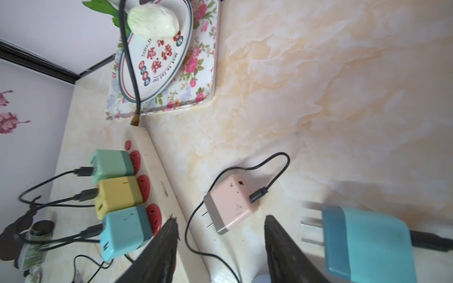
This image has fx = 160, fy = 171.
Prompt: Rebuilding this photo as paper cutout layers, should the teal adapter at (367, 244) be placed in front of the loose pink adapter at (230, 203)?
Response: yes

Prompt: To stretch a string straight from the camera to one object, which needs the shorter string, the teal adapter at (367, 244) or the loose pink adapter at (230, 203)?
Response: the teal adapter

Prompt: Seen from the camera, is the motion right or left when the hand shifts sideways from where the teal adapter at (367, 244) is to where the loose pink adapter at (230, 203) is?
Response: left

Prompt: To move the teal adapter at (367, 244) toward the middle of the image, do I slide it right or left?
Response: left

